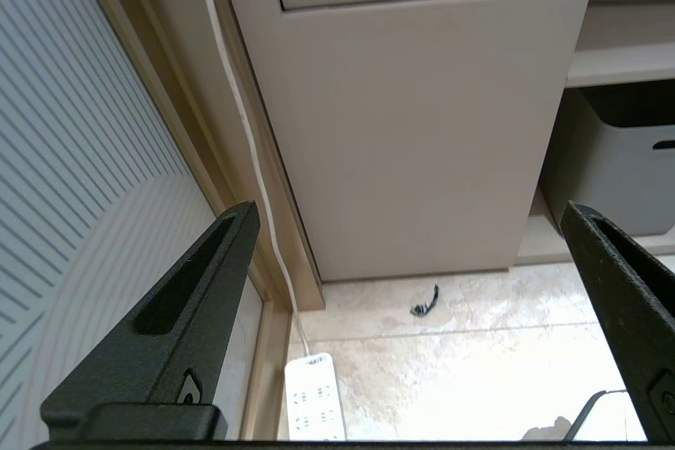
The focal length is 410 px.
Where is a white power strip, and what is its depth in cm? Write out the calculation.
Position in the image: (314, 397)
Edge pixels: (286, 401), (339, 395)
Span in pixels = √((339 - 286)² + (401 - 395)²) = 53 px
True span ≈ 8.5 cm
Distance from the camera = focal length × true span / span in pixels = 410 × 8.5 / 53 = 65.8 cm
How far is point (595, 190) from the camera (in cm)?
70.1
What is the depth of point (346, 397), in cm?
69.4
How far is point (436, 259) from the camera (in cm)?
78.4
